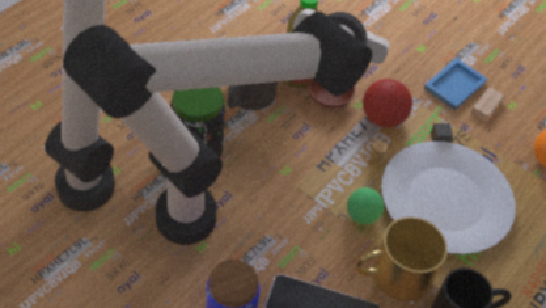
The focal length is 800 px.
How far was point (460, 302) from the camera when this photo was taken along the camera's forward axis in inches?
45.98

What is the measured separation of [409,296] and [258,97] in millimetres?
408

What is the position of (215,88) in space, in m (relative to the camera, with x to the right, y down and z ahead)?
(-0.087, -0.099, 1.202)

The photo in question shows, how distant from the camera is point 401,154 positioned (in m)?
1.305

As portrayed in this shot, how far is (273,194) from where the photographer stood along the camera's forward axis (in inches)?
49.50

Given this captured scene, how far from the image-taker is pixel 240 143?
1.312 meters

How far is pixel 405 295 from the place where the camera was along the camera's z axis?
3.775 feet

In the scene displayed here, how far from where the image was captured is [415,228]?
116.6 cm

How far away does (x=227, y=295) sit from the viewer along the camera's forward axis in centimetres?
101.9

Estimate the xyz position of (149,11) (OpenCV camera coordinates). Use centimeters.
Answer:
(-23.1, -26.7, 148.0)

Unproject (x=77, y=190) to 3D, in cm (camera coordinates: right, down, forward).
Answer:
(-29.1, 5.5, 119.1)

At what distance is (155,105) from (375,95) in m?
0.503

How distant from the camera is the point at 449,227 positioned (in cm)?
124.2

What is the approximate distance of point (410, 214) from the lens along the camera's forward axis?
1.245 metres
